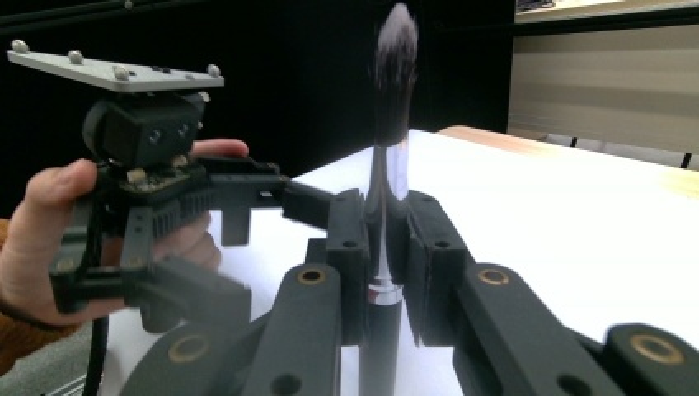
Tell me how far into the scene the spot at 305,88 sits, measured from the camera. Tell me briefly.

Looks like 48.3 inches.

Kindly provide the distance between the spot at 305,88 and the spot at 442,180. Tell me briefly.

~35.4 inches

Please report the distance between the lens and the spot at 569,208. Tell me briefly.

Estimated at 13.5 inches.

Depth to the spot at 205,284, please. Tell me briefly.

Maybe 4.9 inches.

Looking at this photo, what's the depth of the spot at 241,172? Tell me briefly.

Looks like 9.0 inches.

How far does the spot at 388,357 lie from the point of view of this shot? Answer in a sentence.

I'd estimate 3.7 inches.

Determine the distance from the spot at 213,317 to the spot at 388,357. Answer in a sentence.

It's about 2.5 inches.

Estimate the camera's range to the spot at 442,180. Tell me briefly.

Approximately 17.5 inches.

